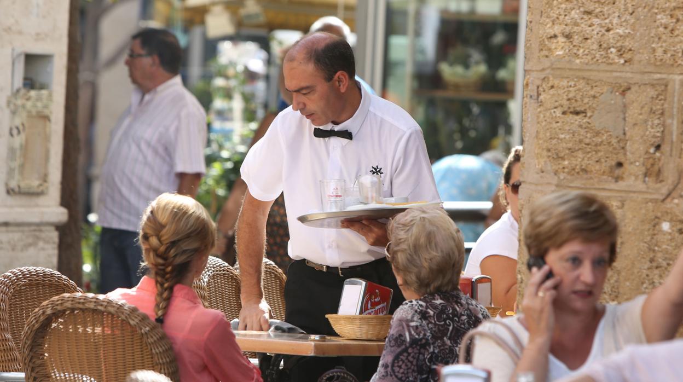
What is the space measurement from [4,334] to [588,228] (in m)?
3.36

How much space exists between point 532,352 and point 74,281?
872 centimetres

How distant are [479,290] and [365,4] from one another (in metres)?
11.9

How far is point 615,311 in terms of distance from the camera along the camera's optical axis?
5352mm

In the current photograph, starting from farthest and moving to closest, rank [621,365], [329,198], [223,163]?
[223,163], [329,198], [621,365]

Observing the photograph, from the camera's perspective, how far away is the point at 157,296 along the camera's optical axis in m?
6.66

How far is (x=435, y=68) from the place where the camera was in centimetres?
1958

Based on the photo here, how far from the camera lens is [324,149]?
8.32m

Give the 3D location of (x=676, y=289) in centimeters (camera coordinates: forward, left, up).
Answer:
(517, -83, -24)

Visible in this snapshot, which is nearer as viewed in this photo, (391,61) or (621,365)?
(621,365)

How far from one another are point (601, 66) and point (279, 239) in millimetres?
5771

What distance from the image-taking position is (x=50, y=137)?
38.6 ft

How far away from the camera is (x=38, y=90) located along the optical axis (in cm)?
1170

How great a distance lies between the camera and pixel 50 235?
468 inches

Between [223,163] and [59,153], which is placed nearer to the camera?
[59,153]

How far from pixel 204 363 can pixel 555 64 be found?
145 cm

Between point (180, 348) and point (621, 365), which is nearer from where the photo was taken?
point (621, 365)

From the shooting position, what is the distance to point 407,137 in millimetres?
8125

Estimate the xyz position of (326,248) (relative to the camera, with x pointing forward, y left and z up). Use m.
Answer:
(8.12, 0.06, -0.22)

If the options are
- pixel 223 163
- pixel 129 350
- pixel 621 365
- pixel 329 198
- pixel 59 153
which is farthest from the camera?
pixel 223 163

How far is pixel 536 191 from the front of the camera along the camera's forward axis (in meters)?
6.68

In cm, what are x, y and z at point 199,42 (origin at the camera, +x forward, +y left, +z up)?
(3375, 229, 239)

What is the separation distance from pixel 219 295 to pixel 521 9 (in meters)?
9.17
